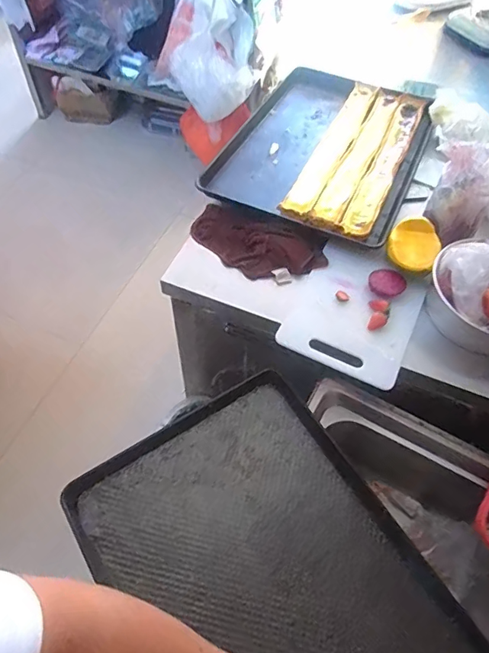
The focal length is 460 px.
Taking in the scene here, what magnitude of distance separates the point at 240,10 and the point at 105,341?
1272 millimetres

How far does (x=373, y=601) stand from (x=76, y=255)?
5.261 ft

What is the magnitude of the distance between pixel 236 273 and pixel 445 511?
59.6 cm

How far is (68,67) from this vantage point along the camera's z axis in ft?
7.247

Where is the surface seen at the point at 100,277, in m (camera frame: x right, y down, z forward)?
(-0.562, -0.193, 1.816)

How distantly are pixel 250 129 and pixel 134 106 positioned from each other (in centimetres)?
149.7

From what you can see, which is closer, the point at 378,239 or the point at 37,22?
the point at 378,239

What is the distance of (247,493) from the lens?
72.8cm

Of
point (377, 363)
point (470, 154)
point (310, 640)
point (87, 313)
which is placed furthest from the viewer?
point (87, 313)

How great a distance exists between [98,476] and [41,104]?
7.304 feet

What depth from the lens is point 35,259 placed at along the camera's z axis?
5.913ft

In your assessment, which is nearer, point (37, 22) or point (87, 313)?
point (87, 313)

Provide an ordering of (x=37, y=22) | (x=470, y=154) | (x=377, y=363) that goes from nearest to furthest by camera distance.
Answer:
(x=377, y=363), (x=470, y=154), (x=37, y=22)

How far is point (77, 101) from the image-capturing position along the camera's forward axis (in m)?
2.302

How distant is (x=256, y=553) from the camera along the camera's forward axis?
68.5cm

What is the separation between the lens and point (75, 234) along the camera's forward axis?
1.875 m

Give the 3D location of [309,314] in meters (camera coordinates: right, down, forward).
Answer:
(0.115, -0.021, 0.822)

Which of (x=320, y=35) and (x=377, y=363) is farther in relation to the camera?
(x=320, y=35)

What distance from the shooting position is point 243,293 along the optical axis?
85.9 centimetres

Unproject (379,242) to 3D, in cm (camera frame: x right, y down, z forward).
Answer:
(26.3, -16.5, 90.5)

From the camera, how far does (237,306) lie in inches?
33.35

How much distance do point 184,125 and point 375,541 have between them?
6.387ft

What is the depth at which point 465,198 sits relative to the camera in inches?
33.58
